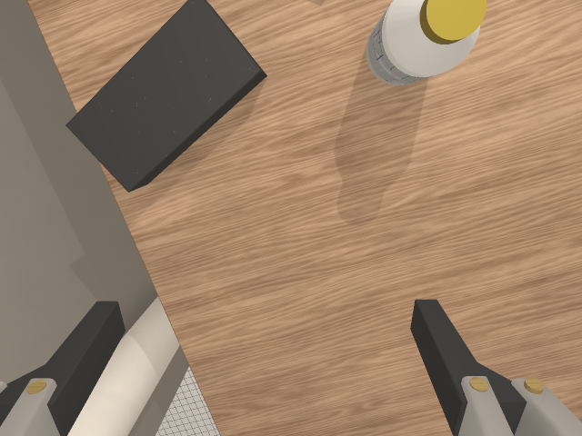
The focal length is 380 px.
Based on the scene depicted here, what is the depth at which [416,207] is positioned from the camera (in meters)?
0.35

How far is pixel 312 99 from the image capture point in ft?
1.10

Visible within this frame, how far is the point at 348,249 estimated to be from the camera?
36.9cm

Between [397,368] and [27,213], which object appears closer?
[397,368]

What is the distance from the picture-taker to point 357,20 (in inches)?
12.47

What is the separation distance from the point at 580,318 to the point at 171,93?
43.1cm

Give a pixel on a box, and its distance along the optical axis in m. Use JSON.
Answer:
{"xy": [166, 95], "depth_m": 0.300}

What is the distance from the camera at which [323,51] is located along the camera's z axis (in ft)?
1.06

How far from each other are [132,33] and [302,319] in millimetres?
307

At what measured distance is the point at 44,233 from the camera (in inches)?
22.21

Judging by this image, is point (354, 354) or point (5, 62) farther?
point (5, 62)

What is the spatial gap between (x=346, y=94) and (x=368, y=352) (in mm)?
258

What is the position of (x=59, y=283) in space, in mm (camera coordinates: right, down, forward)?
(-341, 97, 565)

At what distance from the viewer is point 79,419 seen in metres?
0.45

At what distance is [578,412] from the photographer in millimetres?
402

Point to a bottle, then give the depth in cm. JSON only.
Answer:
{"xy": [423, 38], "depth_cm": 21.6}

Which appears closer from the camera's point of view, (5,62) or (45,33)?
(45,33)

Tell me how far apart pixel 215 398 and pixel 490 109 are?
0.40m

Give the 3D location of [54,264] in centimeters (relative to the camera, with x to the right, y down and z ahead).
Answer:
(-34.9, 6.9, 56.5)
